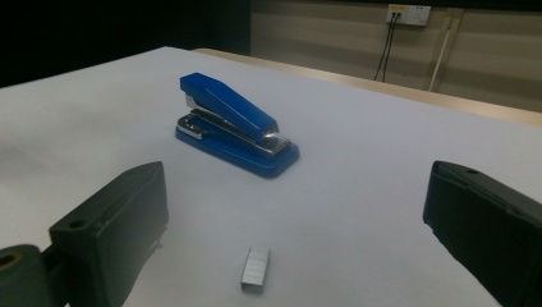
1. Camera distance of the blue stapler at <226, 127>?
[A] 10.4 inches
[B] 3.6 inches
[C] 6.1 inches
[A] 10.4 inches
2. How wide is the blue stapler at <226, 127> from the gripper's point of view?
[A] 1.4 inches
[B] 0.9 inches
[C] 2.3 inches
[C] 2.3 inches
